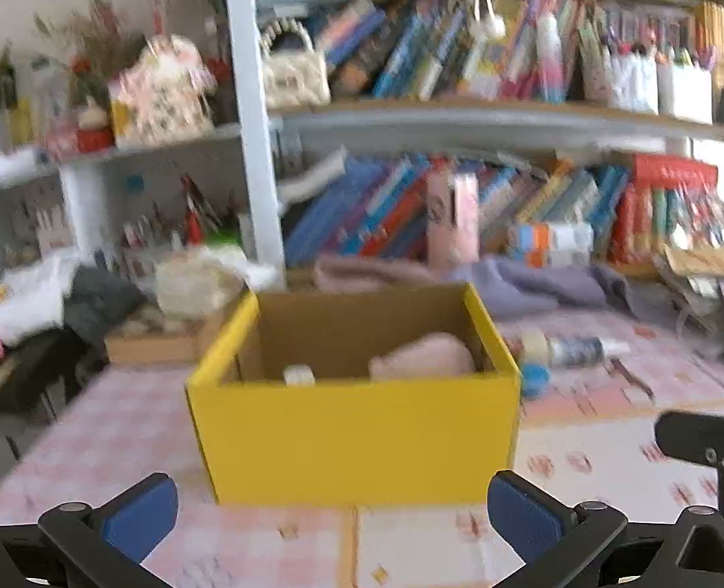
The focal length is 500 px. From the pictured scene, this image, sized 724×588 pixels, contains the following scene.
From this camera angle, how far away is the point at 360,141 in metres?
1.005

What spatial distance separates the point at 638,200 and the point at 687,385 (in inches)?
18.93

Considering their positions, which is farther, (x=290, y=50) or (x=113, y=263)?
(x=113, y=263)

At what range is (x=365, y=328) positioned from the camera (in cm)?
54.2

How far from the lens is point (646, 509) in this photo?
33.5cm

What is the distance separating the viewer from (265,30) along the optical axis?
28.32 inches

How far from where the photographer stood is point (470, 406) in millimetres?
333

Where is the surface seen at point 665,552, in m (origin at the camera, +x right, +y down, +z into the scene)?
(0.054, 0.042, 0.065)

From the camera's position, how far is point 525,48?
75.9 centimetres

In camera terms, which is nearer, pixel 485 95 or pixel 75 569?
pixel 75 569

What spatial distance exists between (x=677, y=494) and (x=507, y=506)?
1.152ft

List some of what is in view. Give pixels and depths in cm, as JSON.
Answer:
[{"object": "small bottle", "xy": [579, 351], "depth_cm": 56.6}, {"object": "yellow cardboard box", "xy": [353, 437], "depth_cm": 34.4}]

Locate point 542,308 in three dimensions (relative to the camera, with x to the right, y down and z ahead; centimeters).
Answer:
(28.0, 1.8, 73.5)

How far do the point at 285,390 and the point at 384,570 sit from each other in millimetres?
147

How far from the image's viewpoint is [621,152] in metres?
0.872

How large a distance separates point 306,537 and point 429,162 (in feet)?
2.193

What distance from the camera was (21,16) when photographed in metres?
0.910
